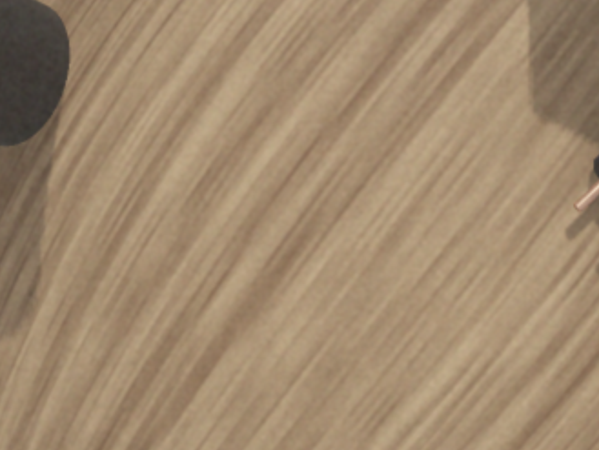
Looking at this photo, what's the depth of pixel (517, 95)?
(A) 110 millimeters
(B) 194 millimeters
(B)
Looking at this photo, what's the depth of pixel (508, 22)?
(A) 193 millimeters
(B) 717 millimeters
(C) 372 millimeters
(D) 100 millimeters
(A)
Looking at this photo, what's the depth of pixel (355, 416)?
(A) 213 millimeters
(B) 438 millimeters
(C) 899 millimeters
(A)
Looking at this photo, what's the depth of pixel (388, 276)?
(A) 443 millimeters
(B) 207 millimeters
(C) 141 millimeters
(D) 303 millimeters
(B)
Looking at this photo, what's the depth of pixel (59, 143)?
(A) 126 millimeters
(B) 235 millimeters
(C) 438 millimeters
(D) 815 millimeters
(B)
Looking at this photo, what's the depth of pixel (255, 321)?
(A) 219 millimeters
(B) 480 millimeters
(A)
